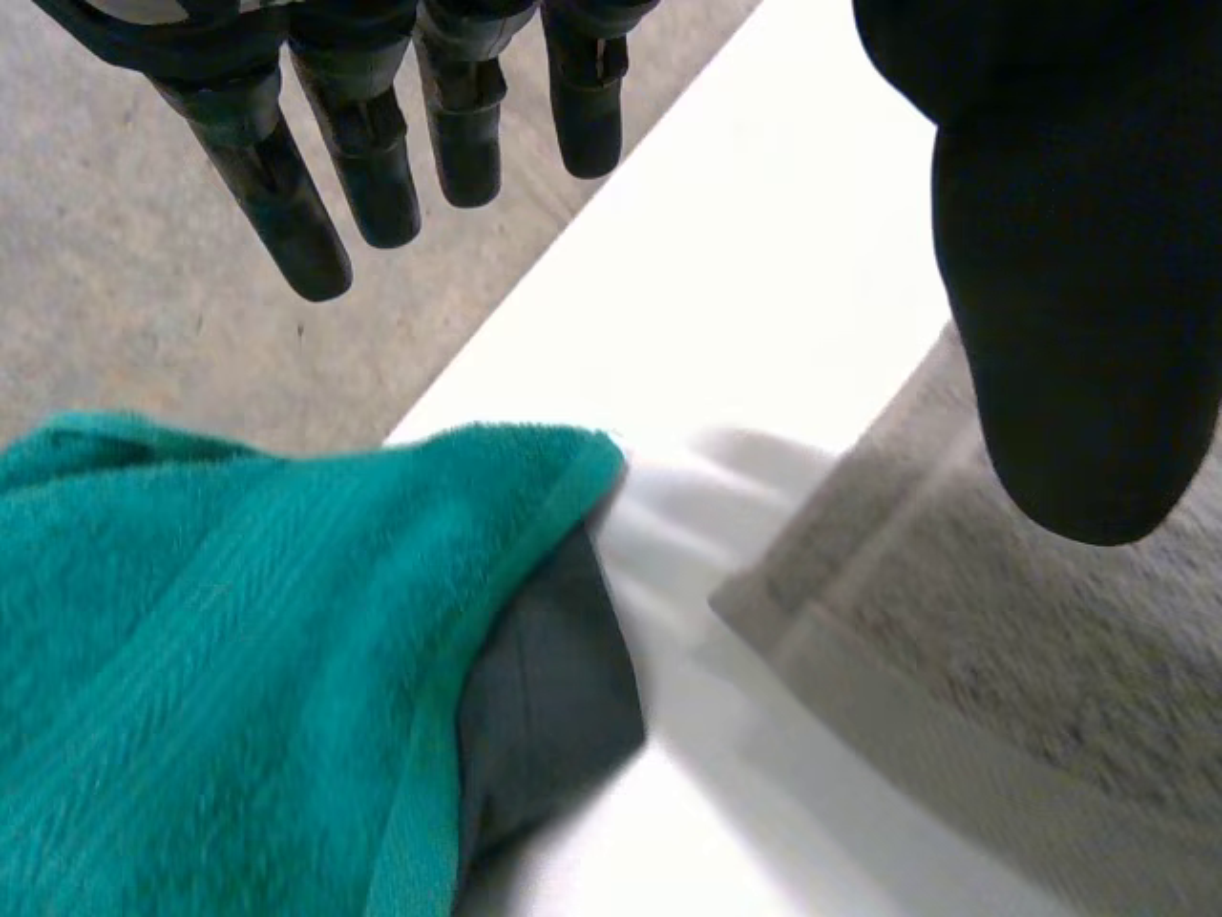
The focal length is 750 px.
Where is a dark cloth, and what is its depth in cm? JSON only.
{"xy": [545, 688], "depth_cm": 20.4}
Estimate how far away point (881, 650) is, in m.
0.171
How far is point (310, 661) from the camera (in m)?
0.194
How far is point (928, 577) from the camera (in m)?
0.174
